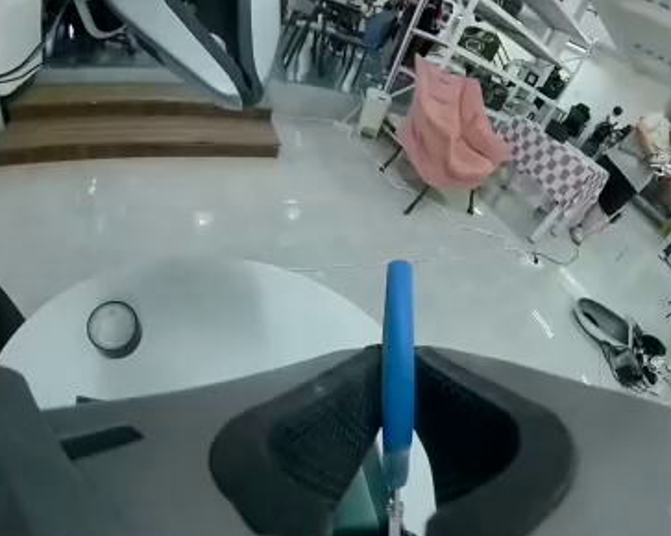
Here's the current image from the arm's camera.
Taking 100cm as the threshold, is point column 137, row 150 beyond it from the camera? yes
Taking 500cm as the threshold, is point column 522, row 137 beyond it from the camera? no
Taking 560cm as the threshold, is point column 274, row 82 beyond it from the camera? no
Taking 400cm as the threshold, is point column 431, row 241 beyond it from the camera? no
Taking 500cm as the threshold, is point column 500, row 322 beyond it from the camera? no
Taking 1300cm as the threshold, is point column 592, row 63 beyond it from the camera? no
